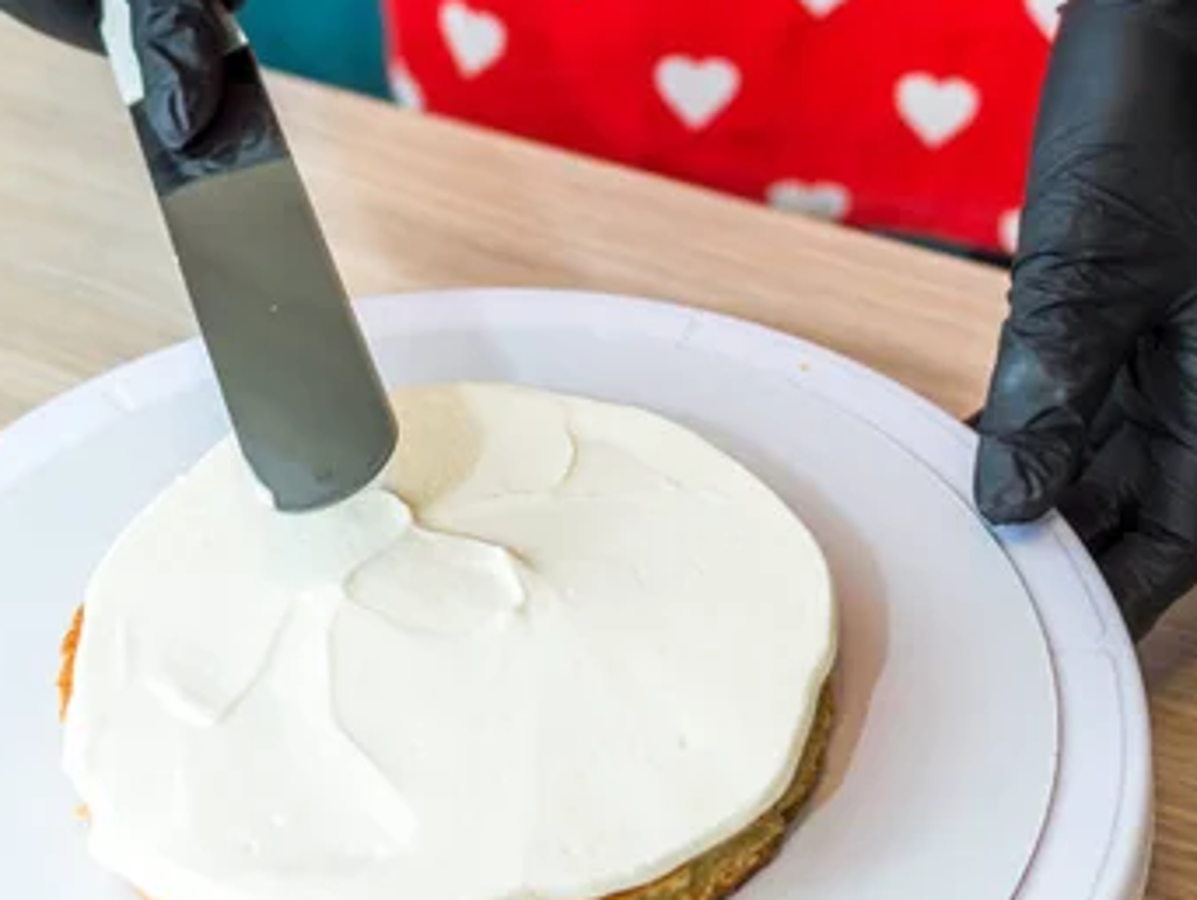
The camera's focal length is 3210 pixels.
> Let me check the distance from the white cream frosting at [446, 674] to the metal offset spatula at [264, 285]. Report lengths in millimeters. Use a full sentence.
The distance separating the white cream frosting at [446, 674] and the metal offset spatula at [264, 285] is roughly 106 mm.
> Give me the depth of the white cream frosting at [446, 674]. Report lengths in millimeters. Use a full sentence.
Measured from the camera, the white cream frosting at [446, 674] is 678 mm away.
